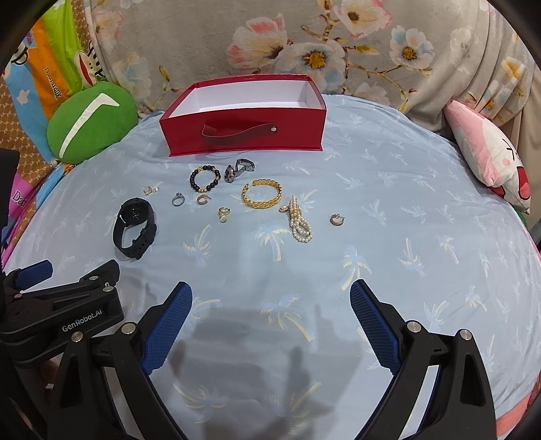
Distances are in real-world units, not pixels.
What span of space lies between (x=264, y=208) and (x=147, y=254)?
6.56 inches

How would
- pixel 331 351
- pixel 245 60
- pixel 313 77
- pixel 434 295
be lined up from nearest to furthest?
pixel 331 351 < pixel 434 295 < pixel 245 60 < pixel 313 77

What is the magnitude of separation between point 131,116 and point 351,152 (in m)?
0.728

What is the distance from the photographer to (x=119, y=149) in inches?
17.97

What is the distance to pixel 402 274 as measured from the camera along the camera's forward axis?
0.689 feet

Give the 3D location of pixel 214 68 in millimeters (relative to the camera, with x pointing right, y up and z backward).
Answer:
(-178, 489, -491)

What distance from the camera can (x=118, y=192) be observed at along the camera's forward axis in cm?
32.2

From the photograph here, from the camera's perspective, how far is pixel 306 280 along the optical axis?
21.1 centimetres

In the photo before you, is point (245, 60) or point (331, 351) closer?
point (331, 351)

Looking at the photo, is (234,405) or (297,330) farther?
(297,330)

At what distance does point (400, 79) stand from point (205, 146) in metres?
0.631

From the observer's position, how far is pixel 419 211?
0.283m

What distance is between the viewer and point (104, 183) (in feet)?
1.137

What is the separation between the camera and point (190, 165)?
35.9cm

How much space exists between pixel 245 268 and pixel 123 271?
160mm

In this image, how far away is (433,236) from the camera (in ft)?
0.810

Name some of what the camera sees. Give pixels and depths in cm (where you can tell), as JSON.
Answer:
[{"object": "open red box", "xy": [243, 132], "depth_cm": 34.1}, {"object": "pink plush pillow", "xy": [490, 159]}, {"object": "black smartwatch", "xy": [134, 227], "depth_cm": 26.1}, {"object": "pearl strand", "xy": [299, 223]}, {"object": "green round cushion", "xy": [90, 122]}, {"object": "silver watch", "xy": [238, 169], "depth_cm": 35.1}]

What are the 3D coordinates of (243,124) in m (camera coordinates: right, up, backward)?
(-0.053, 0.189, -0.350)
